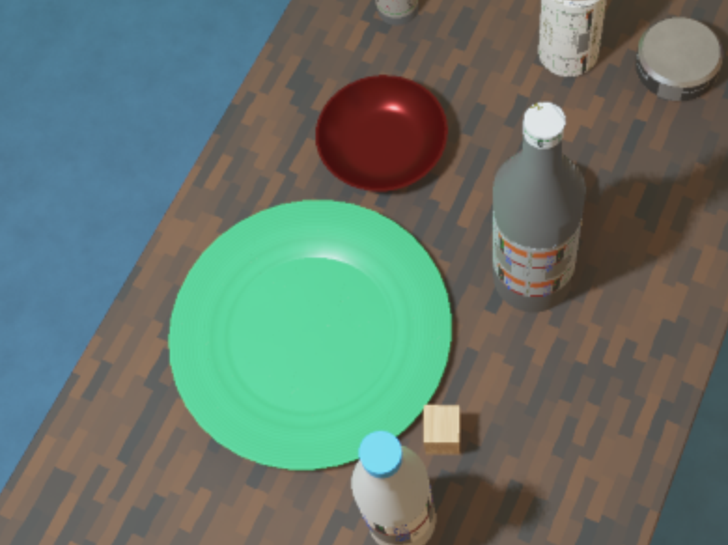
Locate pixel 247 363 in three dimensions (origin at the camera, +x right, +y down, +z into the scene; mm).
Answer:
(-109, 85, 1161)

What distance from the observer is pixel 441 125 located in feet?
3.99

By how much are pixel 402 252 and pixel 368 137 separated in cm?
13.8

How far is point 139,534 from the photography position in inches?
43.83

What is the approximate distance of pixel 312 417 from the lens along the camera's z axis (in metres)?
1.13

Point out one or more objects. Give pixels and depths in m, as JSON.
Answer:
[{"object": "bottle", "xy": [536, 215], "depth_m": 0.975}, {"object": "bowl", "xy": [381, 133], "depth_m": 1.242}]

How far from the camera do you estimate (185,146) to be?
200.2 cm

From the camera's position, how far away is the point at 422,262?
117.2 centimetres

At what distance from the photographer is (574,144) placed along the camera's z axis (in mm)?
1221

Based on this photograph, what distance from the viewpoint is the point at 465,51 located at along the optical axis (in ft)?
4.18

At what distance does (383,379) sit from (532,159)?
0.30 m

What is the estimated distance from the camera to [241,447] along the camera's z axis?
112.0 cm

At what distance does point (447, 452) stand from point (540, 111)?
354 mm

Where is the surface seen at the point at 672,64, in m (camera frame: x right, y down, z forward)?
(0.310, -0.208, 1.206)
